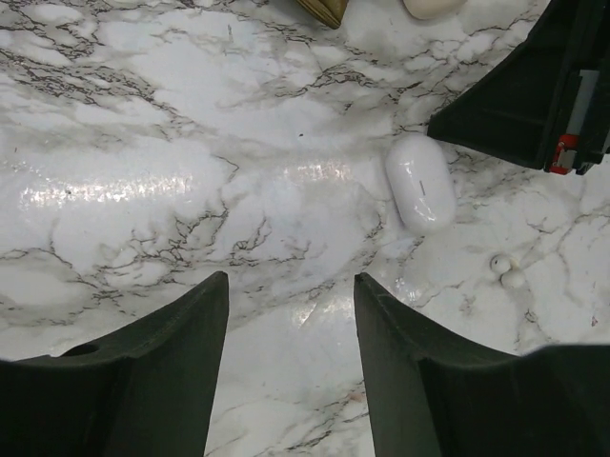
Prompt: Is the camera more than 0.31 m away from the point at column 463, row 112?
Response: nope

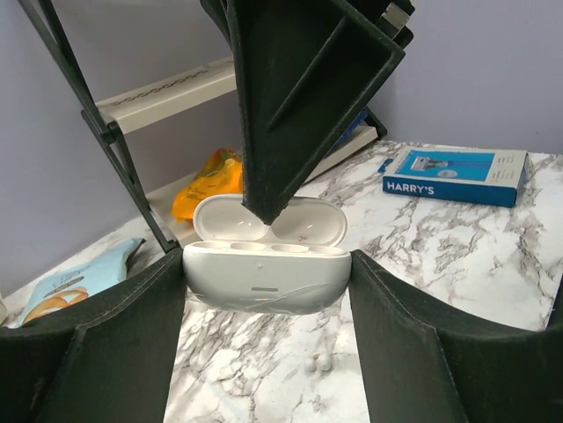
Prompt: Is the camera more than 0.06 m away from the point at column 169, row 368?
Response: yep

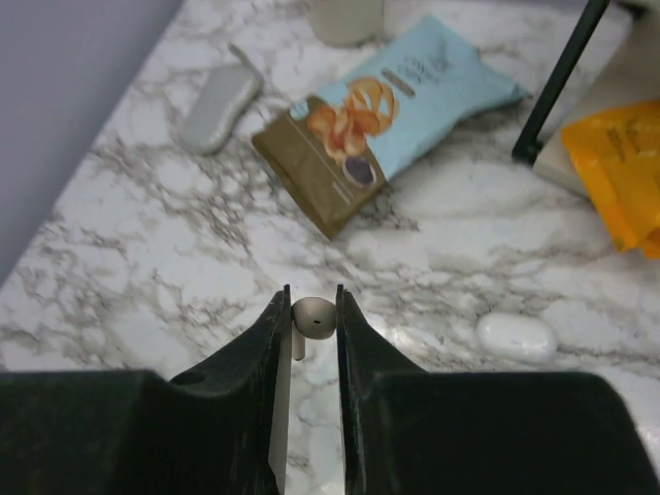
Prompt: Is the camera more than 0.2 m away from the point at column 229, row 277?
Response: yep

